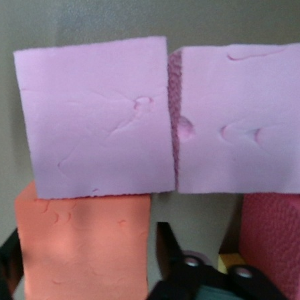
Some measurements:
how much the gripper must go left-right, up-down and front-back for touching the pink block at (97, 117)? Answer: right by 0.5 centimetres / up by 7.7 centimetres / back by 5.4 centimetres
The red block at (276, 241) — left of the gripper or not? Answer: no
